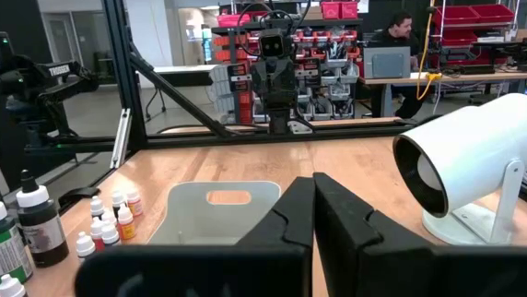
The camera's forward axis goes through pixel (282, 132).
Give me the position of the bottle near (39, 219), taking the gripper's closed fingertip point as the reference, in mm along the camera axes (x right, y up, z backward).
-292, -79, -234
